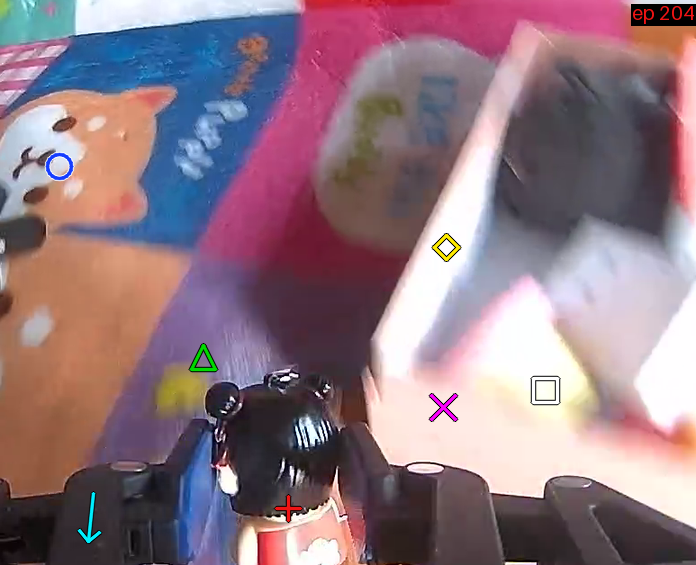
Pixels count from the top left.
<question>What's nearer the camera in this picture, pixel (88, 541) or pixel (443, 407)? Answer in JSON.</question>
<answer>{"answer": "pixel (88, 541)"}</answer>
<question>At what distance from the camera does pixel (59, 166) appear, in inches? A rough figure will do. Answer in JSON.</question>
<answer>{"answer_in": 15}</answer>
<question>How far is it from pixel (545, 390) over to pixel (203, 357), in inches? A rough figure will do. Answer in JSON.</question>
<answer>{"answer_in": 6}</answer>
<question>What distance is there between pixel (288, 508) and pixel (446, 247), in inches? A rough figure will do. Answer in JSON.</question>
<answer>{"answer_in": 5}</answer>
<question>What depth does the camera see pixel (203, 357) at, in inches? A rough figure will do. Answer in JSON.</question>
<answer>{"answer_in": 11}</answer>
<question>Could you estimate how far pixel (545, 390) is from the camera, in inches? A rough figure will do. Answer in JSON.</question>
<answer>{"answer_in": 8}</answer>
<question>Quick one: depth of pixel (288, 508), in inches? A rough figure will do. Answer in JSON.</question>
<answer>{"answer_in": 5}</answer>
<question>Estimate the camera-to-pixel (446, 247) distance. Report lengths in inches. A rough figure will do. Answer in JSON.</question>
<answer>{"answer_in": 9}</answer>
